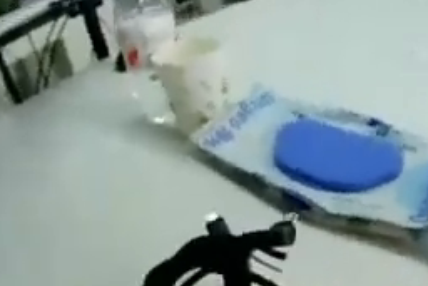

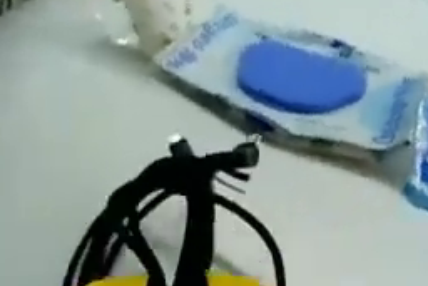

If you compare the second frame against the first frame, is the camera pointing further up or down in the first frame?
Up.
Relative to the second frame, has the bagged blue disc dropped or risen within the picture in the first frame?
Dropped.
